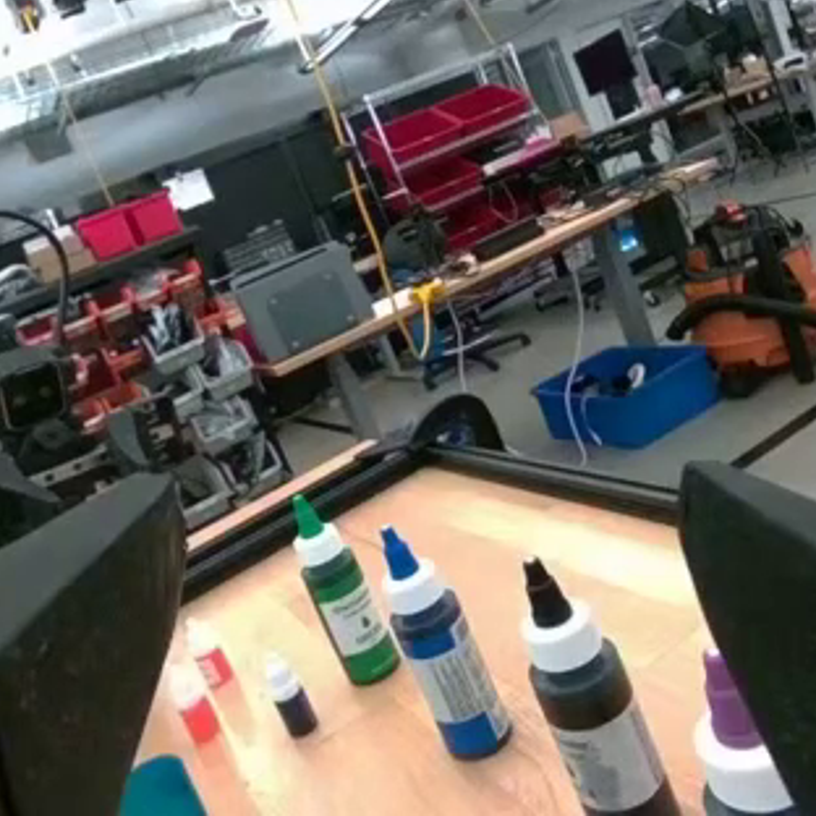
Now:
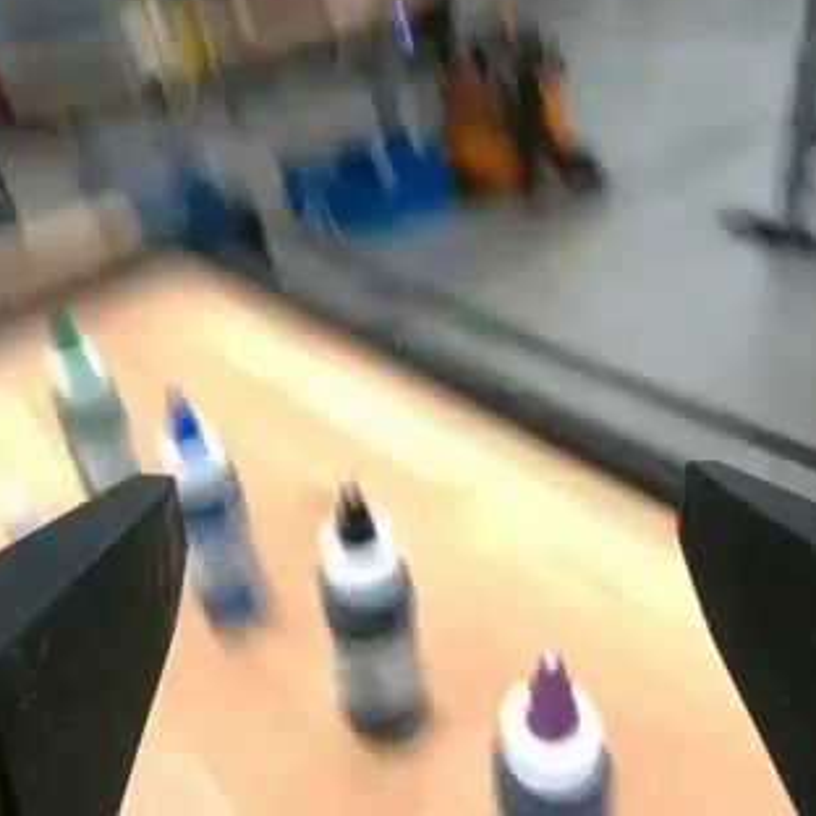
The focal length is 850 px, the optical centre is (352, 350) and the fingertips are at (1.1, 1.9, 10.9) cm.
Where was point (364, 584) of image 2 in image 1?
[562, 665]
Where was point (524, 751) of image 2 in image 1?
[717, 762]
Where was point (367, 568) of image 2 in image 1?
[563, 647]
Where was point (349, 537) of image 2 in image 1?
[543, 617]
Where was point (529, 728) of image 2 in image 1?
[716, 736]
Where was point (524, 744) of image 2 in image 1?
[716, 754]
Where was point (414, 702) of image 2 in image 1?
[653, 799]
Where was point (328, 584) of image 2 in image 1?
[536, 679]
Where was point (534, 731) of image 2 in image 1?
[720, 736]
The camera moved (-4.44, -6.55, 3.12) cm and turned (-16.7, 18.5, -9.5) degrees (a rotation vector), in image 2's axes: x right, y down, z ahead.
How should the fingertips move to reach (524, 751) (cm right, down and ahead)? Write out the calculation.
Match in image 1: (717, 762)
Lens distortion: small
With the camera's turn undone = (717, 762) rotated by (16.7, -18.5, 9.5) degrees = (362, 494)
Parallax in y = 494 − 751 = -257 px
Pixels from centre = 494 − 350 = 144 px
Depth = (focal length × move down − pixels from centre × move ahead) / parallax = (850 × (-6.55) − 144 × 3.12) / (-257) = (-5567.5 − 449.28) / (-257) = -6016.78 / (-257) = 23.4 cm
Right of the camera = (x − centre x) × depth / focal length = (524 − 352) × 23.4 / 850 = 4.7 cm
Down from the camera = (y − centre y) × depth / focal length = (751 − 350) × 23.4 / 850 = 11.0 cm
From the fingertips = (right, down, depth) − fingertips = (4.7, 11.0, 23.4) − (1.1, 1.9, 10.9) = (3.6, 9.1, 12.5) cm
If I closed now, would that point be between the fingertips? no
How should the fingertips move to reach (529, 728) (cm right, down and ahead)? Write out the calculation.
Match in image 1: (716, 736)
Lens distortion: small
With the camera's turn undone = (716, 736) rotated by (16.7, -18.5, 9.5) degrees = (366, 474)
Parallax in y = 474 − 728 = -254 px
Pixels from centre = 474 − 350 = 124 px
Depth = (focal length × move down − pixels from centre × move ahead) / parallax = (850 × (-6.55) − 124 × 3.12) / (-254) = (-5567.5 − 386.88) / (-254) = -5954.38 / (-254) = 23.4 cm
Right of the camera = (x − centre x) × depth / focal length = (529 − 352) × 23.4 / 850 = 4.9 cm
Down from the camera = (y − centre y) × depth / focal length = (728 − 350) × 23.4 / 850 = 10.4 cm
From the fingertips = (right, down, depth) − fingertips = (4.9, 10.4, 23.4) − (1.1, 1.9, 10.9) = (3.8, 8.5, 12.5) cm
If I closed now, would that point be between the fingertips? no
